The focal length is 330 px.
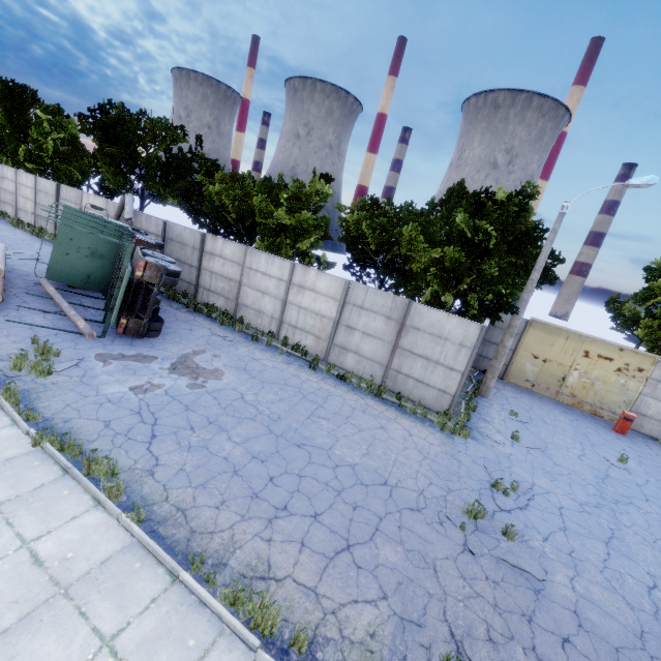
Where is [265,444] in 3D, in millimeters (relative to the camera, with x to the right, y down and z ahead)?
(-1637, 2869, 8334)

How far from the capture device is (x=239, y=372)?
38.0ft

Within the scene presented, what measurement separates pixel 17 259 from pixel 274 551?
66.6 feet

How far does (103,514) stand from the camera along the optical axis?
5.55m

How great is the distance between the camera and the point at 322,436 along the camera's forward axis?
9.31m

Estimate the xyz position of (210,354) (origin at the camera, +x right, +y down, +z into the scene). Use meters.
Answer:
(-4.49, 0.90, 12.40)

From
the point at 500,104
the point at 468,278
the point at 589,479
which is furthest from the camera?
the point at 500,104

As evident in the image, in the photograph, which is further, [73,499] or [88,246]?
[88,246]

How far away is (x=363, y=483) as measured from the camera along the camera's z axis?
7.91m

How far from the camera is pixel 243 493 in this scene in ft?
22.0

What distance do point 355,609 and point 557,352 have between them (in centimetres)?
1773

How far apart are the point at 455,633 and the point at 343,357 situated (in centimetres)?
988

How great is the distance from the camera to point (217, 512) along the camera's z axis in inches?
242

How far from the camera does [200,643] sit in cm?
426

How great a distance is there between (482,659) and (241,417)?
6.82m

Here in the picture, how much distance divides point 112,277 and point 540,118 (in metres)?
90.6

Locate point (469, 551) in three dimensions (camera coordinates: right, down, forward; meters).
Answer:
(2.86, 4.56, 6.80)

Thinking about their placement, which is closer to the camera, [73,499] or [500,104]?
[73,499]

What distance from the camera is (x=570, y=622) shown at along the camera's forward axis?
19.4ft

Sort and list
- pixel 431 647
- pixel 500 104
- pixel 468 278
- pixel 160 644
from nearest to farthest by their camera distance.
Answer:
pixel 160 644
pixel 431 647
pixel 468 278
pixel 500 104

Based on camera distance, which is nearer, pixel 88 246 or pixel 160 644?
pixel 160 644

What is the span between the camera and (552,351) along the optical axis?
18.0 m

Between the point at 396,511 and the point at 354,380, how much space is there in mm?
6285
